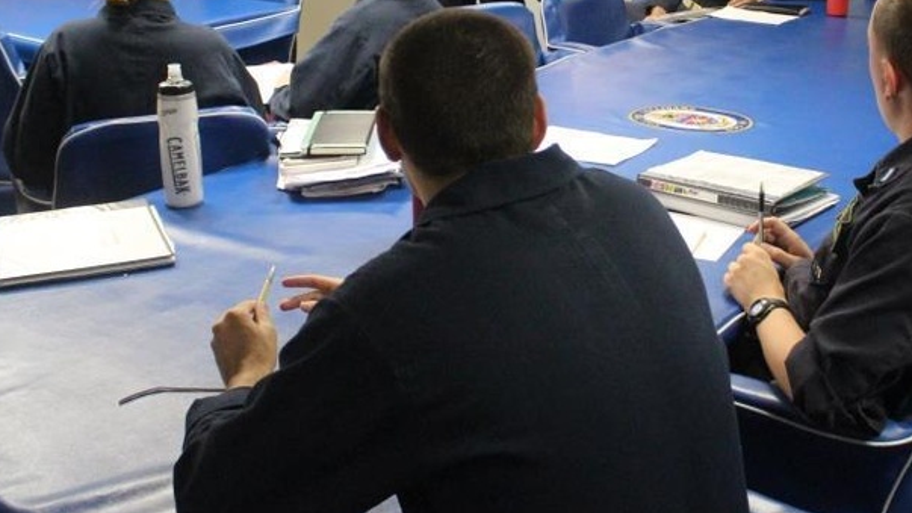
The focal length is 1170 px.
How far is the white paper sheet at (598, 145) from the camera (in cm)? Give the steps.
Edge pixels: (545, 131), (653, 146)
Physical size ≈ 25.2 cm
Apparent size = √((653 − 545)² + (146 − 131)²) = 109 px
Depth = focal length × physical size / apparent size = 1170 × 25.2 / 109 = 270.5 cm
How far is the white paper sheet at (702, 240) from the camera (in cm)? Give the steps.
Edge pixels: (669, 215), (744, 233)
Physical size ≈ 14.5 cm
Apparent size = √((744 − 669)² + (233 − 215)²) = 77 px
Depth = focal length × physical size / apparent size = 1170 × 14.5 / 77 = 220.3 cm
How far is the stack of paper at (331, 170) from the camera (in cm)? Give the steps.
Edge pixels: (276, 176), (403, 176)
Physical size ≈ 25.4 cm
Apparent size = 403 − 276 = 127 px
Depth = focal length × physical size / apparent size = 1170 × 25.4 / 127 = 234.0 cm
